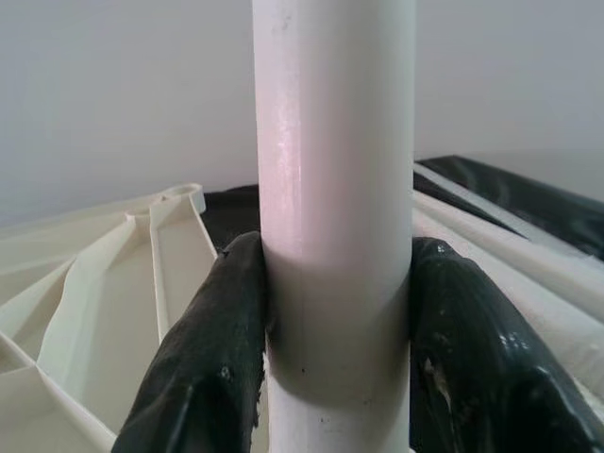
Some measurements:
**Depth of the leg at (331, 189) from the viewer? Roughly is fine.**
About 3 inches.

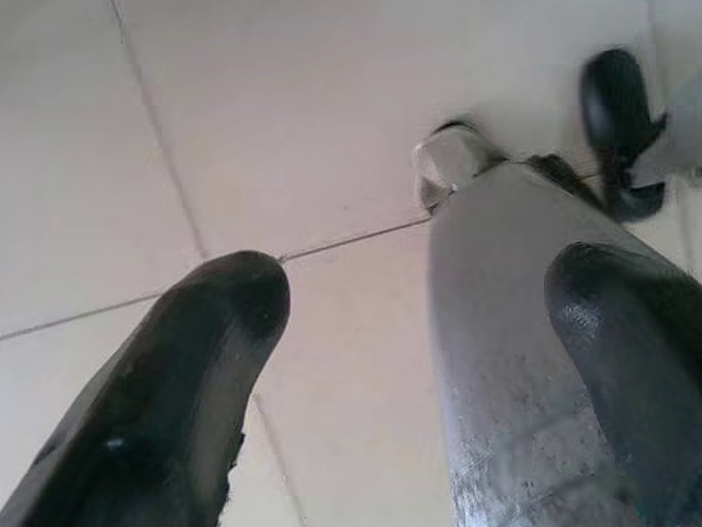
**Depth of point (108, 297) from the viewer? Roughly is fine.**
About 27 inches.

